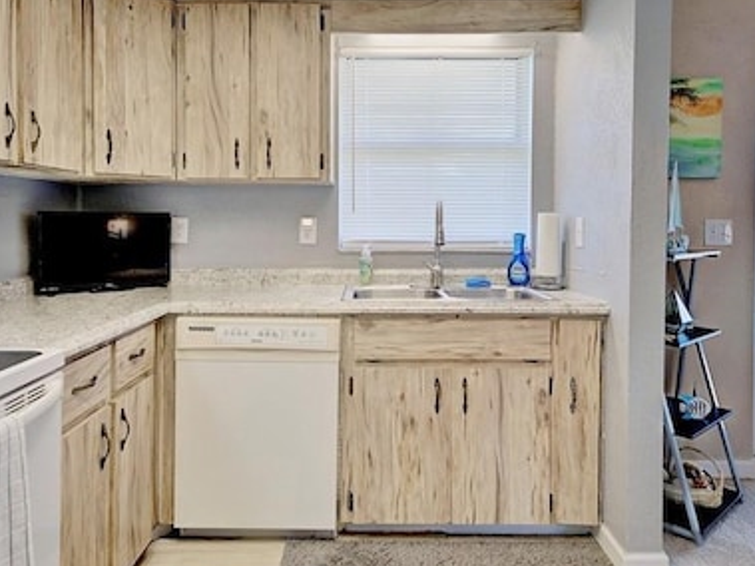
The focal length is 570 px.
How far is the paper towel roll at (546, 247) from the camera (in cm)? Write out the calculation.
Edges: (551, 212), (547, 279)
True size ~ 31.5 cm
Size in pixels = sqrt((551 - 547)**2 + (279 - 212)**2) = 67 px
Depth = focal length * true size / size in pixels = 570 * 31.5 / 67 = 268.0 cm
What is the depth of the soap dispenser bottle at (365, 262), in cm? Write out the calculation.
Edges: (365, 244), (365, 285)
True size ~ 20.0 cm
Size in pixels = 285 - 244 = 41 px
Depth = focal length * true size / size in pixels = 570 * 20.0 / 41 = 278.0 cm
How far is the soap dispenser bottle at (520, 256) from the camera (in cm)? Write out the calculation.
Edges: (518, 232), (518, 287)
True size ~ 26.3 cm
Size in pixels = 287 - 232 = 55 px
Depth = focal length * true size / size in pixels = 570 * 26.3 / 55 = 272.6 cm
